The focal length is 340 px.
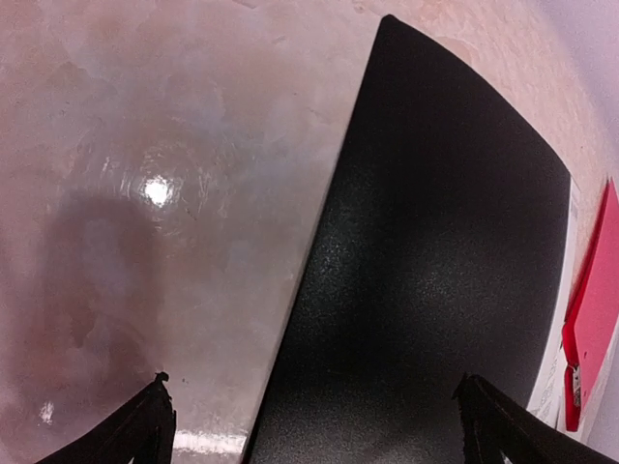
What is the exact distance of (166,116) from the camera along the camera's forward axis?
102 mm

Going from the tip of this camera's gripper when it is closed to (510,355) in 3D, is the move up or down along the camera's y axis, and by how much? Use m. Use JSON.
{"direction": "down", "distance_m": 0.038}

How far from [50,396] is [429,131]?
19.8cm

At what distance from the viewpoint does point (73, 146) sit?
0.087 meters

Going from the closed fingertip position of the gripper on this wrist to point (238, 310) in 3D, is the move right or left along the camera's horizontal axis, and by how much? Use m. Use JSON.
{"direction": "left", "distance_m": 0.026}

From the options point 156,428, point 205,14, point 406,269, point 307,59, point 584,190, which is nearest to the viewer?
point 156,428

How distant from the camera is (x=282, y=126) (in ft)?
0.402

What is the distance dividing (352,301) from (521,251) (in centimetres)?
15.5

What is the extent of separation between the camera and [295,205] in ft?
0.412

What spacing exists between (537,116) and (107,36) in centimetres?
30.5

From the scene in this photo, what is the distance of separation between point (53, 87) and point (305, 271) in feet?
0.366

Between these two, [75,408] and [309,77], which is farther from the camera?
[309,77]

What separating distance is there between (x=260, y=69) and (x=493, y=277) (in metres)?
0.177

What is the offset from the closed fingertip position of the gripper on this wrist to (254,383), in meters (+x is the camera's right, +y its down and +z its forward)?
(-0.022, 0.005, 0.024)

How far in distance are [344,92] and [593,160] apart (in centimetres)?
42.1

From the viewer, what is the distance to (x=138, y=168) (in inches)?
3.86

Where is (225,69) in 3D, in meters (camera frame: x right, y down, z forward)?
(-0.030, -0.059, 0.111)

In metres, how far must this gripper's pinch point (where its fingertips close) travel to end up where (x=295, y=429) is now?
0.044

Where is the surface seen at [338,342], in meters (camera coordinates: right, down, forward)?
(0.012, 0.045, 0.134)

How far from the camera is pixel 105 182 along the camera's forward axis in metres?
0.093

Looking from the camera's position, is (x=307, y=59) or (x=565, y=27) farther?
(x=565, y=27)

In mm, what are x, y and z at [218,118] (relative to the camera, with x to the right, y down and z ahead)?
(-32, -39, 111)

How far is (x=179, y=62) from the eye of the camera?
0.103 metres

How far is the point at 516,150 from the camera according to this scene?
0.692 feet

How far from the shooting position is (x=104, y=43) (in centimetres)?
8.9

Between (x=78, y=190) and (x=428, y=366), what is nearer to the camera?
(x=78, y=190)

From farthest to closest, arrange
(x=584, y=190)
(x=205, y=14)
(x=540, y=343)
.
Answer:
(x=584, y=190) → (x=540, y=343) → (x=205, y=14)
